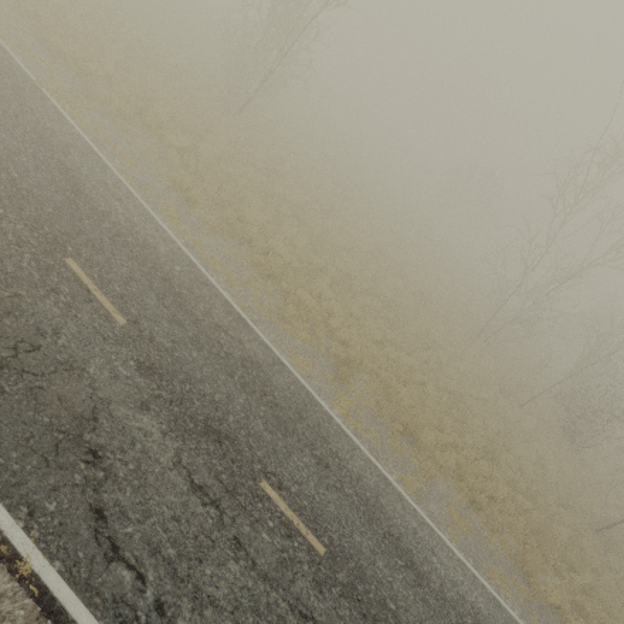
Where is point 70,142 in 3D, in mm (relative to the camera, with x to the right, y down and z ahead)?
(-6305, -4393, 11883)

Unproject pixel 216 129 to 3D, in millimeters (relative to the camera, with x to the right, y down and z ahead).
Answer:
(-4213, -7960, 20239)

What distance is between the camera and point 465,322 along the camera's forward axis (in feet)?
84.7

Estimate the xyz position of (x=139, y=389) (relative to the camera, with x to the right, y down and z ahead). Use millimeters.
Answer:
(-3111, 1408, 8052)

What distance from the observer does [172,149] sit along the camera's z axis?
14980 millimetres

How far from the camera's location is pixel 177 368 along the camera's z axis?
29.6ft

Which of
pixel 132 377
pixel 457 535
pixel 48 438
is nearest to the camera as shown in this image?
pixel 48 438

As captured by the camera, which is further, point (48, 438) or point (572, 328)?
point (572, 328)

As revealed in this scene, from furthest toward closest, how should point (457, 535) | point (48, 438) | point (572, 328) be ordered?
point (572, 328)
point (457, 535)
point (48, 438)

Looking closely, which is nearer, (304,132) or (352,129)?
(304,132)

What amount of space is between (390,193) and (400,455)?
2856 centimetres

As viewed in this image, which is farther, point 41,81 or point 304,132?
point 304,132

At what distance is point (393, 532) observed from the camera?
10151mm

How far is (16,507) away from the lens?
5664mm

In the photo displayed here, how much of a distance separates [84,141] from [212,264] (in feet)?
15.6

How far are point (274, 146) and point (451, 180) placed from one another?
3178 cm

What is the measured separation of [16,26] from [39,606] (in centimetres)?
1641

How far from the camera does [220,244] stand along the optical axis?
46.1 feet

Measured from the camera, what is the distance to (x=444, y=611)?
9508mm

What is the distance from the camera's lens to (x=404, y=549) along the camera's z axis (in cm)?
1002

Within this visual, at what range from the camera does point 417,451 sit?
45.1 feet
